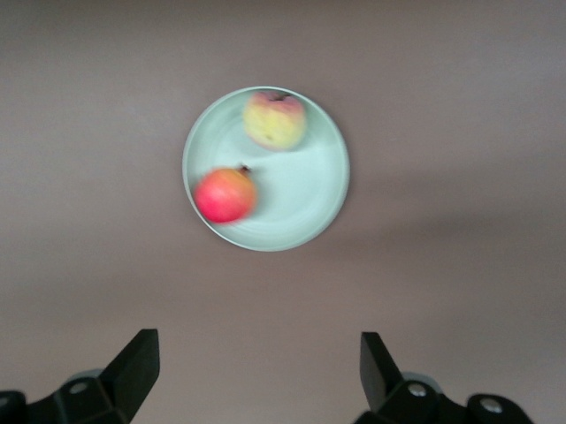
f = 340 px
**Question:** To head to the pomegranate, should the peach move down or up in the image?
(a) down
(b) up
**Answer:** a

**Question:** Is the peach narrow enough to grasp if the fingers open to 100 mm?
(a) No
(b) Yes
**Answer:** b

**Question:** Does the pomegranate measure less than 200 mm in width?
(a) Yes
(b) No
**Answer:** a

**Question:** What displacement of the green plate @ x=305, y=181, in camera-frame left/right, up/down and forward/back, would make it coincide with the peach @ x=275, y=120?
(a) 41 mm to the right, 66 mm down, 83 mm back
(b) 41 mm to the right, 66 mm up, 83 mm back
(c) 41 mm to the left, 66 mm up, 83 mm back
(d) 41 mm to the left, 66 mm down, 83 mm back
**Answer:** c

